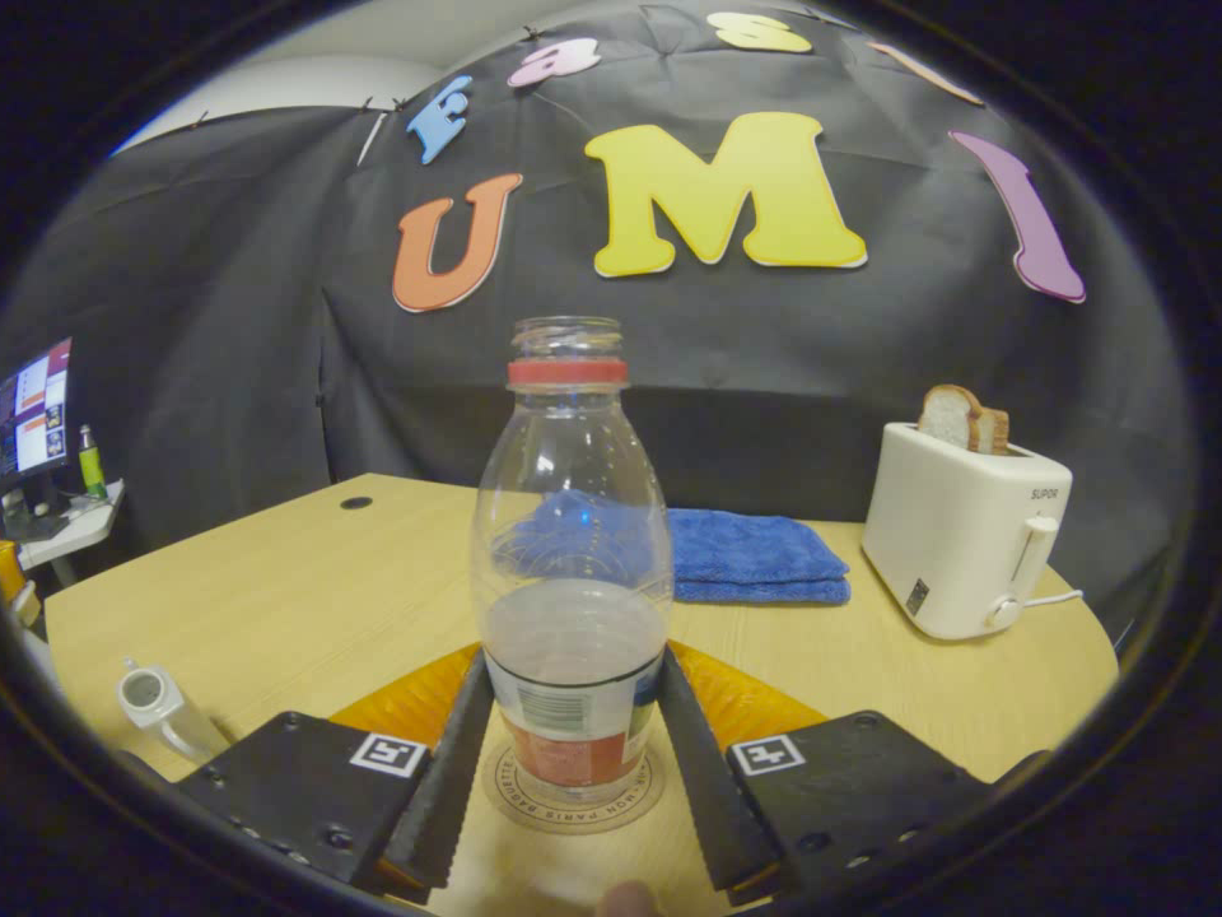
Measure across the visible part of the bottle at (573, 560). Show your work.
Actual size ≈ 5.2 cm
Endpoints: (471, 560), (671, 560)
Size in the image = 671 - 471 = 200 px
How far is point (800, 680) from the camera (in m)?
0.221
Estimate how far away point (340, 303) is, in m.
0.843
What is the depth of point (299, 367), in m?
0.858
